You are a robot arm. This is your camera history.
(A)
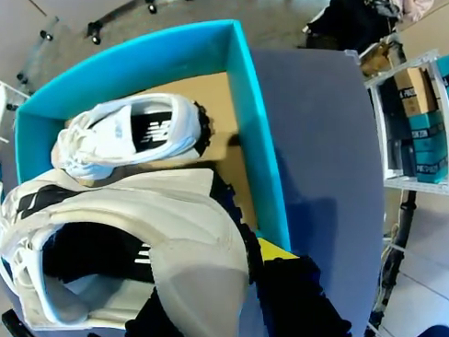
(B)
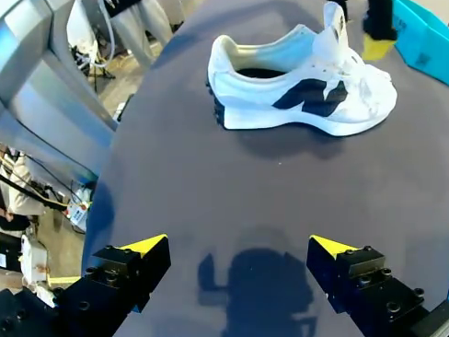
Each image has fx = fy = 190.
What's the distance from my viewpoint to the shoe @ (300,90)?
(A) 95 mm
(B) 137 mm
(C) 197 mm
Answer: (C)
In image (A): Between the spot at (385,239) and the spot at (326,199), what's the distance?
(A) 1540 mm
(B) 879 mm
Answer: (A)
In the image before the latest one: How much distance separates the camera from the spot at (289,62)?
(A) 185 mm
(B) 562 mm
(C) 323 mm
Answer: (C)
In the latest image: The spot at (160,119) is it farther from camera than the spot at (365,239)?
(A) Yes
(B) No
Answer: (A)
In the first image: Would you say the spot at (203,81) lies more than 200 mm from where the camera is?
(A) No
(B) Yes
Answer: (B)
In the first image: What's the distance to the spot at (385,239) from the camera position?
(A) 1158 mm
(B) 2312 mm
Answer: (A)
